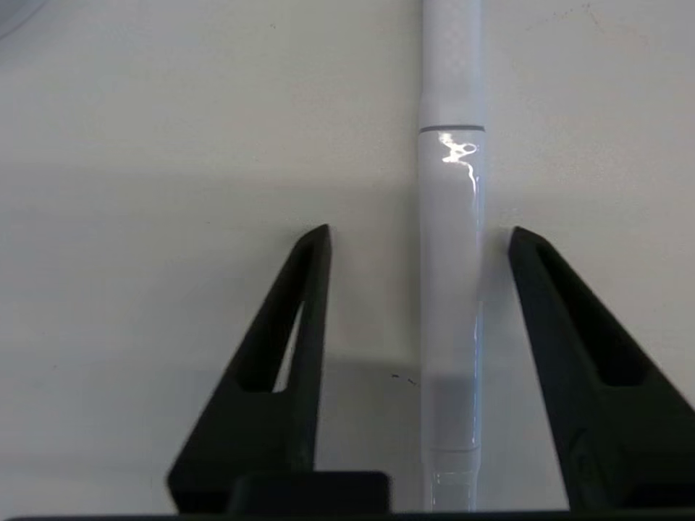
Q1. Judging from the image, how far is the black marker at [451, 289] from pixel [694, 333]? Report lengths in inches.
A1. about 2.9 inches

Q2. depth of pixel [694, 333]
Report lengths in inches.
A2. about 4.9 inches

Q3. need distance pixel [168, 77] to pixel [529, 36]
Report lengths in inches.
A3. about 3.8 inches

Q4. Give the 3D distance separating pixel [390, 419] and pixel [213, 260]. Report lengths in inches.
A4. about 2.6 inches

Q5. distance pixel [501, 221] and pixel [381, 193]
Report lengths in inches.
A5. about 1.3 inches

